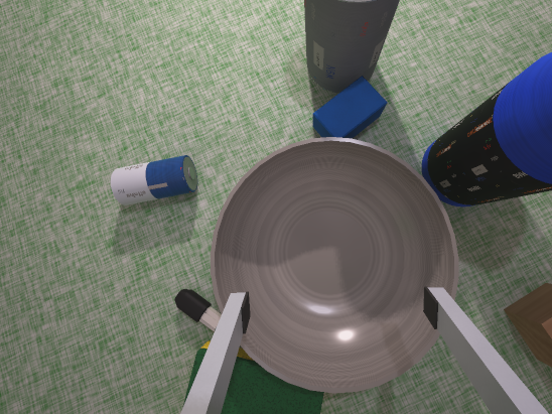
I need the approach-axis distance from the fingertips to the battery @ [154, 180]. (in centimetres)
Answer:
9.9 centimetres
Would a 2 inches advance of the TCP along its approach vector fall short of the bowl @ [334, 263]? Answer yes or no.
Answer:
Yes
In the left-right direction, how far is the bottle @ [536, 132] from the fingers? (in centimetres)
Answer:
Right: 8.9 centimetres
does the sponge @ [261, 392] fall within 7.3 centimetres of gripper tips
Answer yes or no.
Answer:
No
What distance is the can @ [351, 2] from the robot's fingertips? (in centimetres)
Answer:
16.8 centimetres
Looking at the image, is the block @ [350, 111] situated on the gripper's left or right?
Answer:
Right
